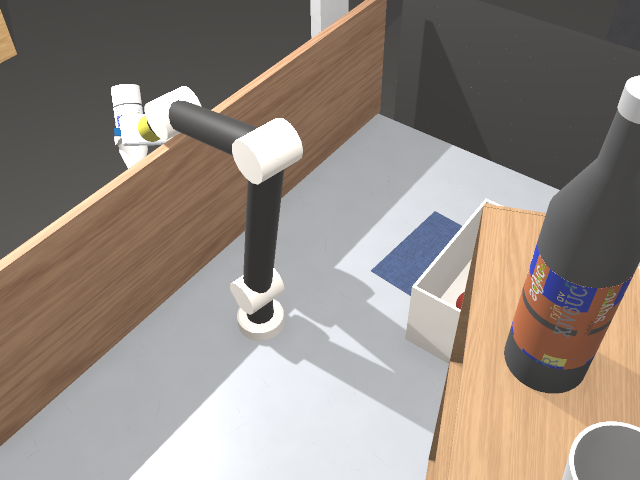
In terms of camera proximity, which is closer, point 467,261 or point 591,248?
point 591,248

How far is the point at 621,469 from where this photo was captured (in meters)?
0.519

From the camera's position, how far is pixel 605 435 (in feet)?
1.643

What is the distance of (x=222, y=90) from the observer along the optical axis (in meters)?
3.441

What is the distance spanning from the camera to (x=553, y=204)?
526mm

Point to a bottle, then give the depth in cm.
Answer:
(581,262), 51.1 cm

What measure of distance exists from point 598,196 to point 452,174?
1.328 m

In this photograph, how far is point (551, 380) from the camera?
2.029 feet

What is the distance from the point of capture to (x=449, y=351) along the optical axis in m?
1.377

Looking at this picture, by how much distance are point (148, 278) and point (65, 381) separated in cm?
25.5

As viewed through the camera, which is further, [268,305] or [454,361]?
[268,305]

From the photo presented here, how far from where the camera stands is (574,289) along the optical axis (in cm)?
53.1

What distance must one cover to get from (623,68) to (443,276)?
2.148 feet

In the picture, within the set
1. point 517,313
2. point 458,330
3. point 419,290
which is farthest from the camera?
point 419,290

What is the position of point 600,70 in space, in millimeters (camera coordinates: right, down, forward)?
(656, -396, 1634)

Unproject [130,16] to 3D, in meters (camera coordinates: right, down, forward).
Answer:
(-1.070, -1.262, 3.950)

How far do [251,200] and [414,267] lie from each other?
564 mm

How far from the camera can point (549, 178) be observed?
6.272ft
